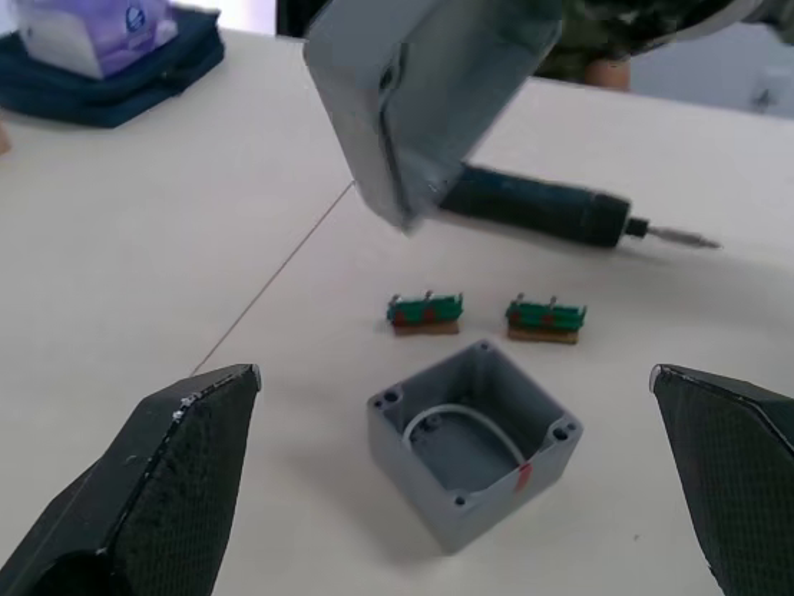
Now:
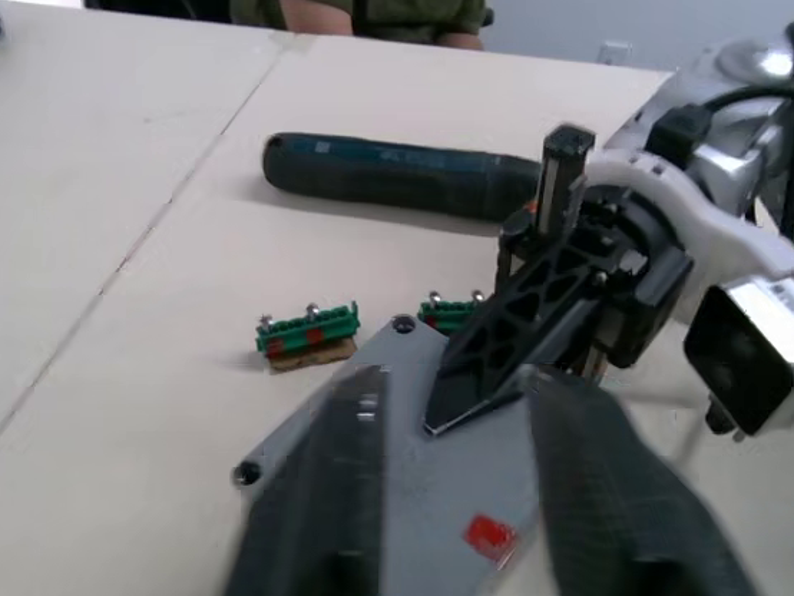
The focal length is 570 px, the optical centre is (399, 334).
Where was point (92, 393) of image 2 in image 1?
[273, 331]
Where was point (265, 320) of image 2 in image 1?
[395, 297]
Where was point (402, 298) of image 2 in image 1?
[497, 295]
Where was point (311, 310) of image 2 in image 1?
[429, 295]
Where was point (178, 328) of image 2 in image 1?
[333, 296]
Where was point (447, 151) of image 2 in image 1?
[555, 184]
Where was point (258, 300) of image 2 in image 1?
[391, 283]
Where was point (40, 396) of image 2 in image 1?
[241, 328]
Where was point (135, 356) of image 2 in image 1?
[302, 310]
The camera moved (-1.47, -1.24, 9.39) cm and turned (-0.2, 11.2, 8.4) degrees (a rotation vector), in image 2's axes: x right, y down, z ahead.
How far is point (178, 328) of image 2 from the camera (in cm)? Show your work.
Same point in image 1: (333, 296)
Lens distortion: small
Without the rotation = (333, 296) rotated by (0.2, -11.2, -8.4) degrees = (211, 311)
Disparity in x = 211 - 178 = 33 px
Pixels from centre = 211 - 399 = -188 px
Depth = (focal length * move right - pixels from centre * move ahead) / disparity = (570 * (-1.47) - (-188) * 9.39) / 33 = (-837.9 - (-1765.32)) / 33 = 927.42 / 33 = 28.1 cm
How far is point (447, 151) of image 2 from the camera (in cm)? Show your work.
Same point in image 1: (555, 184)
Lens distortion: small
Without the rotation = (555, 184) rotated by (0.2, -11.2, -8.4) degrees = (418, 174)
Disparity in x = 418 - 447 = -29 px
Pixels from centre = 418 - 399 = 19 px
Depth = (focal length * move right - pixels from centre * move ahead) / disparity = (570 * (-1.47) - 19 * 9.39) / (-29) = (-837.9 - 178.41) / (-29) = -1016.31 / (-29) = 35.0 cm
